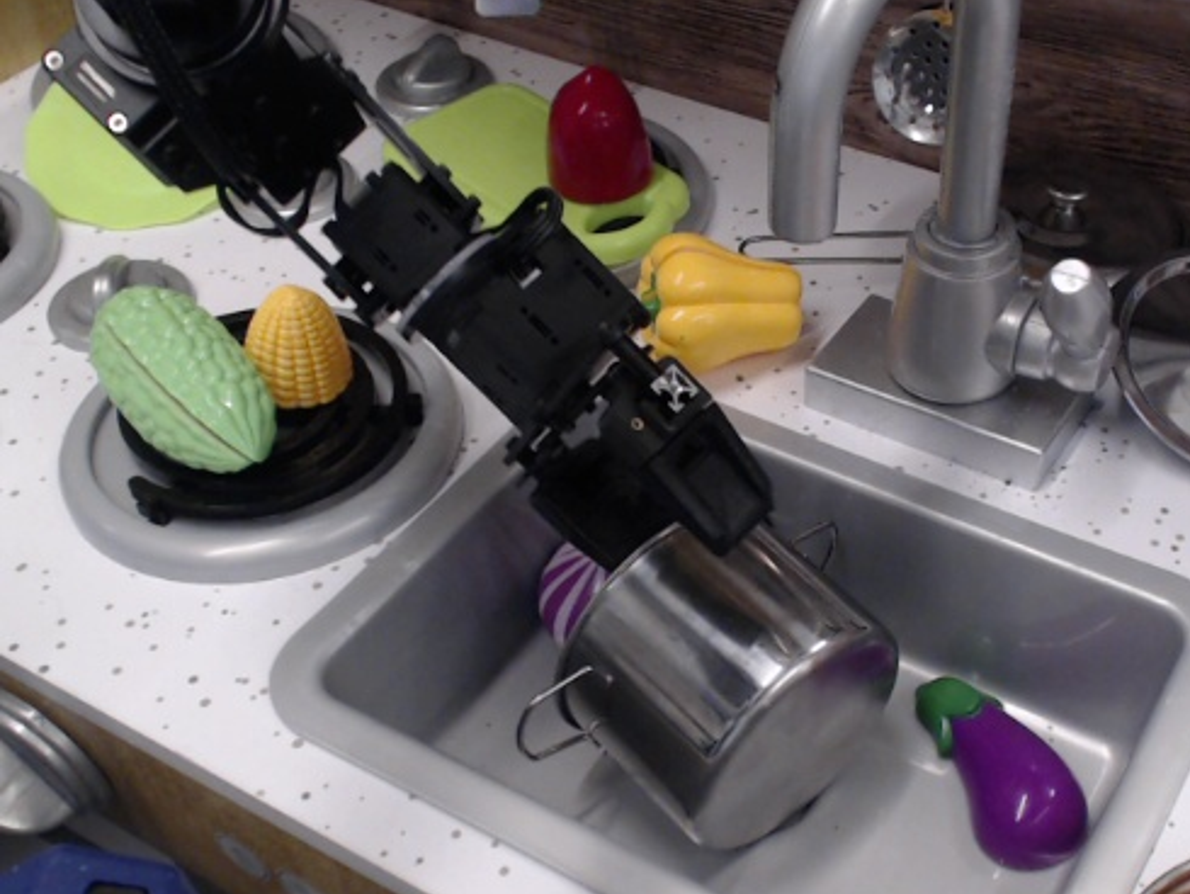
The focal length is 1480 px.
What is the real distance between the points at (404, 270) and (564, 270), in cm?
4.6
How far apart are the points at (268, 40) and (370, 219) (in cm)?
7.8
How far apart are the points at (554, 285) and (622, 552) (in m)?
0.09
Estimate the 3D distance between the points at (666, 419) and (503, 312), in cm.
6.0
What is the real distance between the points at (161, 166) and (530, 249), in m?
0.11
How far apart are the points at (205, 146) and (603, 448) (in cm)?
13.5
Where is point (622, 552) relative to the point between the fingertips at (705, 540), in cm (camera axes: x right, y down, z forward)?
-2.7, 0.4, 1.7
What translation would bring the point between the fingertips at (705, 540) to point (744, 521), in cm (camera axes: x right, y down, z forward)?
1.2, -0.6, -3.0
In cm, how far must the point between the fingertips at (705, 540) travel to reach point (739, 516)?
3.3
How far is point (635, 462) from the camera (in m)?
0.41
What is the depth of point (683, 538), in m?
0.48
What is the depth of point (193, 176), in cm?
36.8
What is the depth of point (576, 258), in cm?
43.6
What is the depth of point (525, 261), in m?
0.43
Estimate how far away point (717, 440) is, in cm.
42.1
